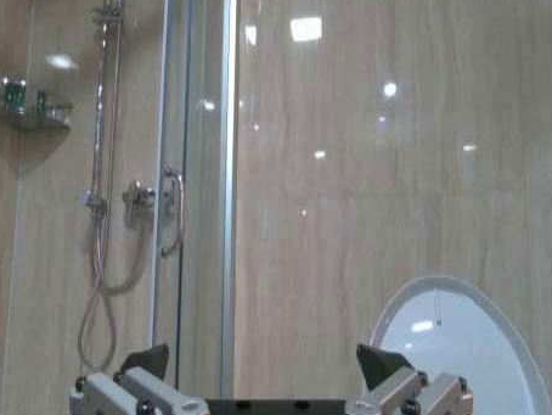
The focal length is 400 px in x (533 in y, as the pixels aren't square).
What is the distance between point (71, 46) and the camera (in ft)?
4.897

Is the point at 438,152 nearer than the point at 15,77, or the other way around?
the point at 438,152

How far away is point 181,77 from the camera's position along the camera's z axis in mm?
980

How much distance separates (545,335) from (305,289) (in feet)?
2.211

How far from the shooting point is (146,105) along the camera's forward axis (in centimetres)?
142.0

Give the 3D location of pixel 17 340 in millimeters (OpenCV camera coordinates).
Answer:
(-943, 362, 1348)

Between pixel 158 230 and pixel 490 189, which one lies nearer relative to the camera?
pixel 158 230

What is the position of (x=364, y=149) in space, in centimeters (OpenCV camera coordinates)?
(27.9, -14.0, 130.5)

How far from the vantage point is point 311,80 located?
1.359 metres

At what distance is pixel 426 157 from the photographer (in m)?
1.277

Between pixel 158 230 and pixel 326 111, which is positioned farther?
pixel 326 111

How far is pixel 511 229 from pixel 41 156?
1611mm

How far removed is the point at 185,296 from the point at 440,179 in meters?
0.831

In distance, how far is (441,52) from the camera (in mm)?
1317

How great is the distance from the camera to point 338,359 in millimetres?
1219

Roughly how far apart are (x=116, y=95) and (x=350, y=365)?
1086 mm

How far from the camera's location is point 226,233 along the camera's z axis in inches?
50.71

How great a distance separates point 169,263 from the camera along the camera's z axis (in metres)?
0.906

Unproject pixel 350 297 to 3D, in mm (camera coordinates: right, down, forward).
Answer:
(228, 210, 1242)

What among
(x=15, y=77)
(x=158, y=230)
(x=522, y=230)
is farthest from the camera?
(x=15, y=77)

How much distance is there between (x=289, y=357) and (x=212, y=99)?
2.221 ft

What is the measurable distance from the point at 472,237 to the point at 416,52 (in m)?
0.472

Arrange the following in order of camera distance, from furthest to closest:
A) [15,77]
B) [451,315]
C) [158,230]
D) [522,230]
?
[15,77] > [522,230] > [451,315] > [158,230]
